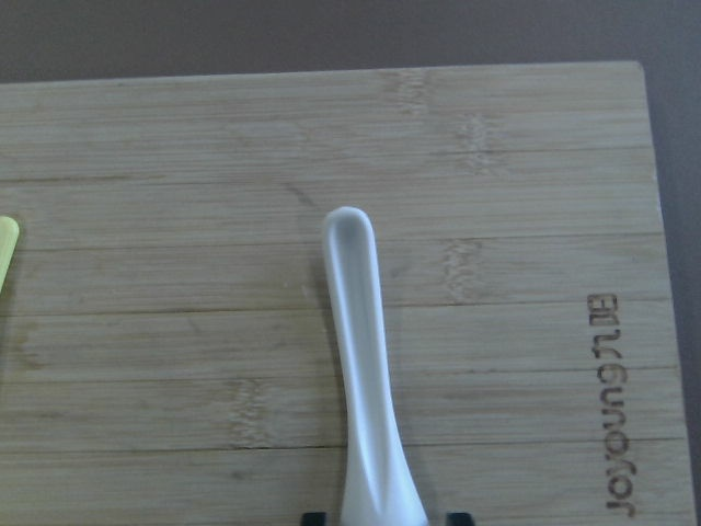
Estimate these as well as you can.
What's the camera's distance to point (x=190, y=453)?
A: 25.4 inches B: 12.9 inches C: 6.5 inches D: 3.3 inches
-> C
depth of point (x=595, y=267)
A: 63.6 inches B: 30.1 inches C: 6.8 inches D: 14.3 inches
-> C
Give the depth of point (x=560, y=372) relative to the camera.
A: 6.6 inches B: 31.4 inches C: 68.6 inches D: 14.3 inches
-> A
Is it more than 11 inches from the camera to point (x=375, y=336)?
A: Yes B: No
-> B
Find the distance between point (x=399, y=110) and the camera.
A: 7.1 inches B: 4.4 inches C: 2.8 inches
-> A
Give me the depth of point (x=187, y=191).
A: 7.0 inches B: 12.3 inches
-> A
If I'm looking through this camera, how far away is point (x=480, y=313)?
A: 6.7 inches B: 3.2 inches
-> A
